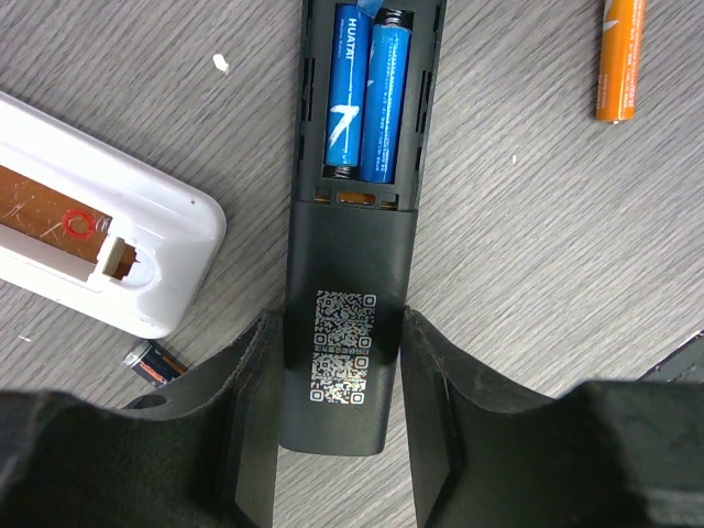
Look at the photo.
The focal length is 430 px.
> Which way to the orange battery at (623, 61) from the tool tip, left or right? Answer in a sentence.
With the gripper as reference, the orange battery at (623, 61) sits to the right.
> If I wanted my jaws lined up with the black remote, how far would I slide sideways? Answer in a sentence.
Relative to the jaws, the side-to-side position of the black remote is 0.4 cm to the right.
> Is the dark battery at (154, 364) within a radius of 9 cm around the gripper fingertips?
yes
> If the gripper moves 9 cm in the direction it points, is it still short of the orange battery at (623, 61), or not?
no
